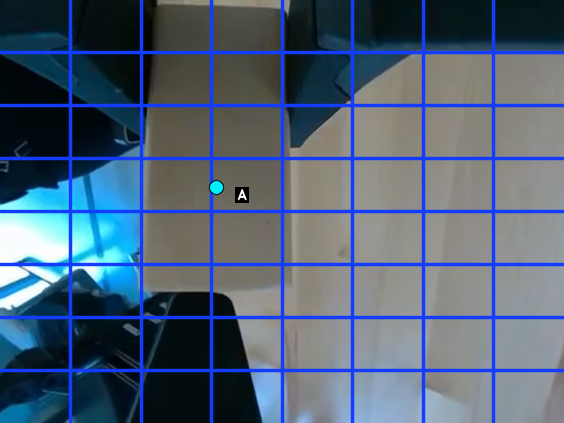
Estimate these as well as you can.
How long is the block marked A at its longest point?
Approx. 64 millimeters
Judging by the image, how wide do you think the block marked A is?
Approx. 31 millimeters
